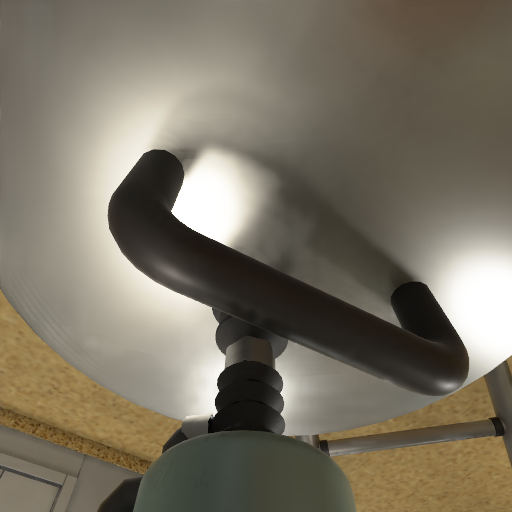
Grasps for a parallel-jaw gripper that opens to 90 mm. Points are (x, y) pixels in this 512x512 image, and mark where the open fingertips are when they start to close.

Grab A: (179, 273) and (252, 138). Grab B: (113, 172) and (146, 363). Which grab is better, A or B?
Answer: A

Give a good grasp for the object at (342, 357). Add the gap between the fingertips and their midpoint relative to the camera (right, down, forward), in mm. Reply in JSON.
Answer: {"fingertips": [[358, 371], [405, 187]], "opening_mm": 59, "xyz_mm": [33, 10, 109]}

